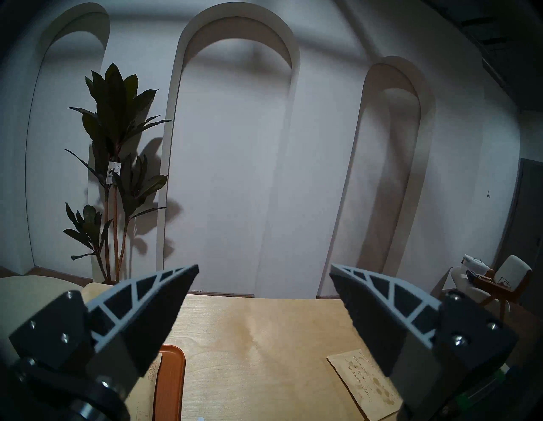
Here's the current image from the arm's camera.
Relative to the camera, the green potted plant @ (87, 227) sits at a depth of 948 millimeters.
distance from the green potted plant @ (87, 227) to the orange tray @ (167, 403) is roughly 1054 millimeters
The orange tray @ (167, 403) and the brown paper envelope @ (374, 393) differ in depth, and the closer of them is the orange tray.
